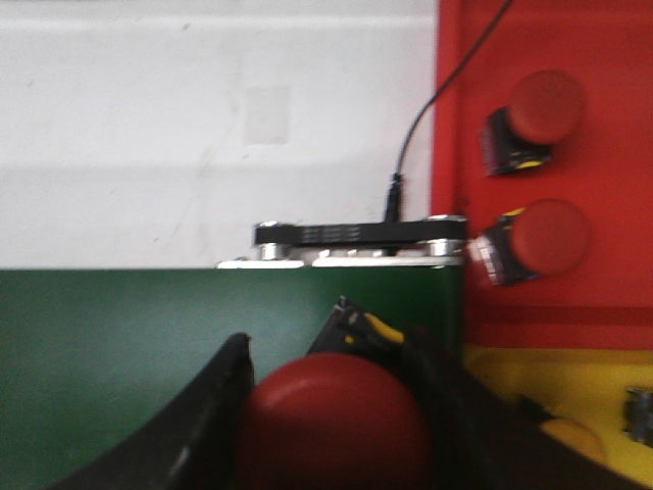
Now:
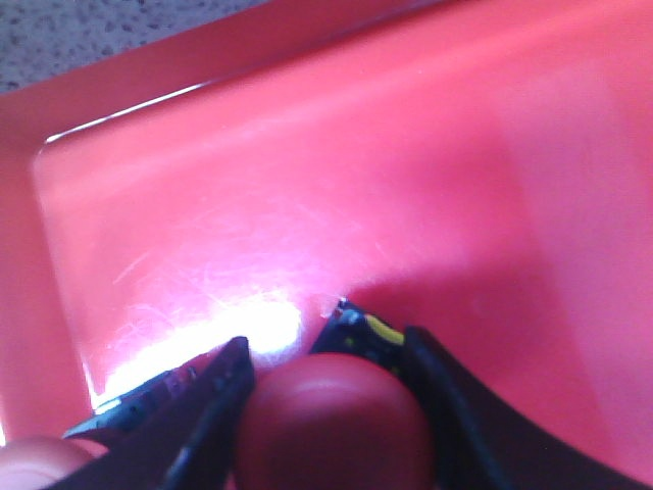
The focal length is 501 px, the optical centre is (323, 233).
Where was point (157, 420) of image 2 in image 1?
on the gripper
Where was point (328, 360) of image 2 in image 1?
moved
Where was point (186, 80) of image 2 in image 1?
out of view
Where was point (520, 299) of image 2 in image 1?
out of view
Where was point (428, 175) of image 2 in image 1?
out of view
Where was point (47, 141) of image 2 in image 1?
out of view
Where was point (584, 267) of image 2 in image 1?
out of view
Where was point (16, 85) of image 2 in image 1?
out of view
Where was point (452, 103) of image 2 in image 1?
out of view
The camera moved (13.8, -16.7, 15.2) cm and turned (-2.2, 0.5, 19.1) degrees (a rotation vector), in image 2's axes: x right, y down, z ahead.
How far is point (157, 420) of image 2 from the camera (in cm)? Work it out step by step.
Same point in image 1: it moves with the camera, so can't triangulate
Estimated depth: about 7.9 cm
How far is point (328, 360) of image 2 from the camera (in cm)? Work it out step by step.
Same point in image 1: it moved, so can't triangulate
Estimated depth: about 9.6 cm
